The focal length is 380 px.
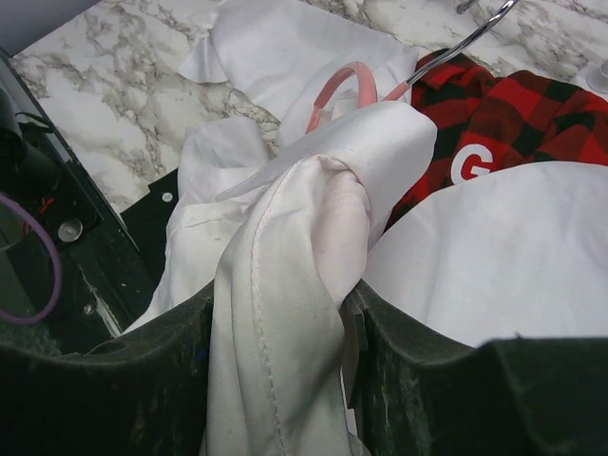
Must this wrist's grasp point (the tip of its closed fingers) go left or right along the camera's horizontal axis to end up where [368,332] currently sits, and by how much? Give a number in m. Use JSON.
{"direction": "right", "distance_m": 0.022}

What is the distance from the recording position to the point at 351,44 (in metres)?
0.466

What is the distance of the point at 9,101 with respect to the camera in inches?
15.31

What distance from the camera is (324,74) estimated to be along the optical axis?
44.6cm

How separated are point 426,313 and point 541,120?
0.182m

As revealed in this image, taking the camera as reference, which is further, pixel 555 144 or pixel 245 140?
pixel 245 140

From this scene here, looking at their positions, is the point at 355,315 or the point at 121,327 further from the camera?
the point at 121,327

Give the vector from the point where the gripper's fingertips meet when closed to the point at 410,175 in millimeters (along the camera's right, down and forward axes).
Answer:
(53, -42, 16)

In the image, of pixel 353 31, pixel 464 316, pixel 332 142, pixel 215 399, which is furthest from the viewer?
pixel 353 31

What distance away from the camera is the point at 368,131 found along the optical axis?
0.151 metres

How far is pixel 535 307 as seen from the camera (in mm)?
214

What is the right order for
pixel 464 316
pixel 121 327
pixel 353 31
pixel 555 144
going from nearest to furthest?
pixel 464 316 < pixel 555 144 < pixel 121 327 < pixel 353 31

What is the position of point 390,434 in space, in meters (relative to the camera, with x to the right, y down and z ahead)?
(0.017, 0.040, 0.072)

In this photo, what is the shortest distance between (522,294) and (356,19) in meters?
0.450

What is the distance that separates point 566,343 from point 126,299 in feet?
1.443

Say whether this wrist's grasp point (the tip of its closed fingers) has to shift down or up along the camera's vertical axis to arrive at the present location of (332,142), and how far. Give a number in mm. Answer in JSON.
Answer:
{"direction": "up", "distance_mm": 53}

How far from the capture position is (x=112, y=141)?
0.486m

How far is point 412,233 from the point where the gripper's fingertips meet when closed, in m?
0.131

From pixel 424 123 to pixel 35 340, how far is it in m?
0.452

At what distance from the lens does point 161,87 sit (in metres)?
0.509

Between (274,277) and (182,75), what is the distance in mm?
498

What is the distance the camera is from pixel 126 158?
18.67 inches

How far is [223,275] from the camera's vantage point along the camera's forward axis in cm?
10.7

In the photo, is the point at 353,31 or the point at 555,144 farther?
the point at 353,31

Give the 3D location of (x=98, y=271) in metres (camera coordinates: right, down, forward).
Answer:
(-0.237, 0.047, 0.423)

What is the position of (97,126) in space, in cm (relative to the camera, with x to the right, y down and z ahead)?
(-28.0, -13.8, 49.7)

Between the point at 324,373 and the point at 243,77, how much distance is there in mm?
468
